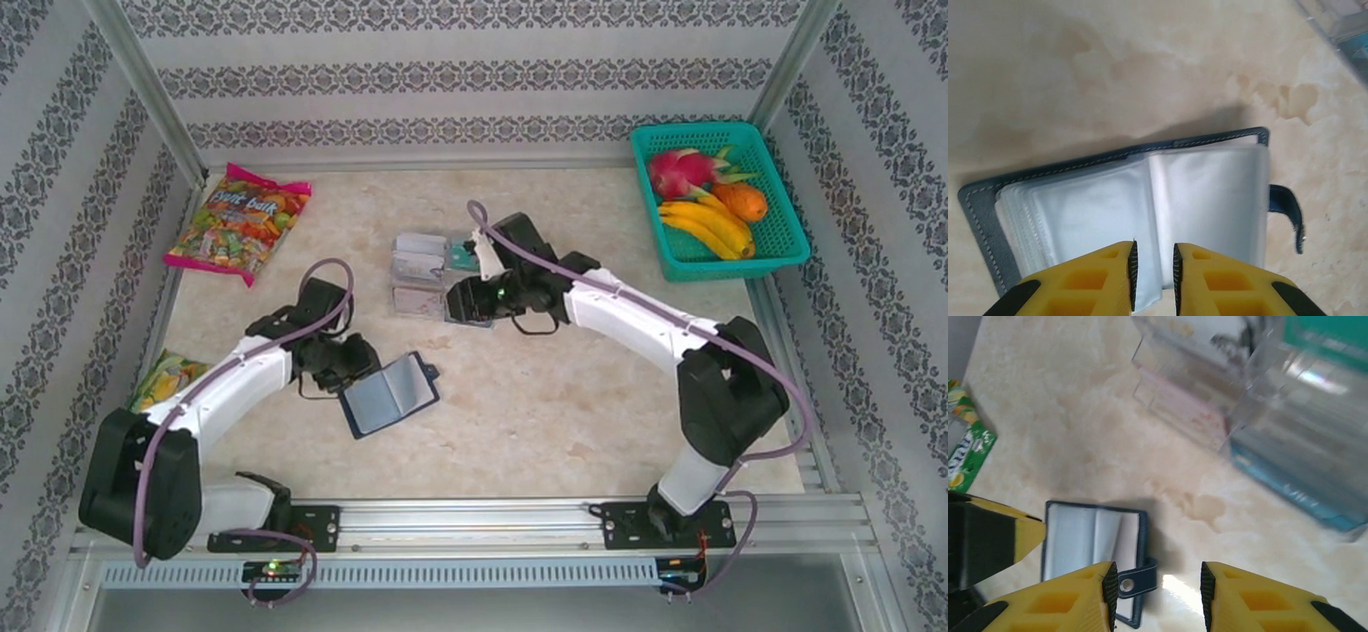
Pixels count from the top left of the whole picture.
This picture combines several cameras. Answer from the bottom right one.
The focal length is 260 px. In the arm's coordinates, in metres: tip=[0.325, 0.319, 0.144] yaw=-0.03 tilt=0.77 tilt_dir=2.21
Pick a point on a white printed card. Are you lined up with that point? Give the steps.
White printed card: pixel (1210, 329)
Going straight down, the gripper lands at: (1244, 539)
Error right in the picture ~ 0.007 m (measured in the arm's xy plane; from this camera angle, the point appears left of the landing spot)
Error up in the picture ~ 0.122 m
Picture right, in the arm's axes = (cos(yaw), sin(yaw)) = (cos(-0.03), sin(-0.03)) = (1.000, -0.030)
Picture up, in the arm's axes = (-sin(yaw), cos(yaw)) = (0.030, 1.000)
Move = error right * picture right + error up * picture up = 0.007 * (1.000, -0.030) + 0.122 * (0.030, 1.000) = (0.011, 0.122) m
New position = tip + move = (0.325, 0.319) + (0.011, 0.122) = (0.336, 0.441) m
Length of the move = sqrt(0.011**2 + 0.122**2) = 0.122 m
Lined up (within 0.02 m)? 0.122 >= 0.02, so no
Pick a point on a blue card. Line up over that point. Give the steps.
Blue card: pixel (1289, 490)
Going straight down, the gripper lands at: (1244, 539)
Error right in the picture ~ 0.036 m
Error up in the picture ~ 0.036 m
Picture right, in the arm's axes = (cos(yaw), sin(yaw)) = (cos(-0.03), sin(-0.03)) = (1.000, -0.030)
Picture up, in the arm's axes = (-sin(yaw), cos(yaw)) = (0.030, 1.000)
Move = error right * picture right + error up * picture up = 0.036 * (1.000, -0.030) + 0.036 * (0.030, 1.000) = (0.037, 0.035) m
New position = tip + move = (0.325, 0.319) + (0.037, 0.035) = (0.362, 0.354) m
Length of the move = sqrt(0.037**2 + 0.035**2) = 0.051 m
Lined up to begin with (within 0.02 m)? 0.051 >= 0.02, so no
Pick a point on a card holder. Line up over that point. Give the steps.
Card holder: pixel (1089, 533)
Going straight down, the gripper lands at: (1244, 539)
Error right in the picture ~ -0.157 m
Error up in the picture ~ -0.001 m
Picture right, in the arm's axes = (cos(yaw), sin(yaw)) = (cos(-0.03), sin(-0.03)) = (1.000, -0.030)
Picture up, in the arm's axes = (-sin(yaw), cos(yaw)) = (0.030, 1.000)
Move = error right * picture right + error up * picture up = -0.157 * (1.000, -0.030) + (-0.001) * (0.030, 1.000) = (-0.157, 0.004) m
New position = tip + move = (0.325, 0.319) + (-0.157, 0.004) = (0.168, 0.323) m
Length of the move = sqrt((-0.157)**2 + 0.004**2) = 0.157 m
Lined up to begin with (within 0.02 m)? 0.157 >= 0.02, so no
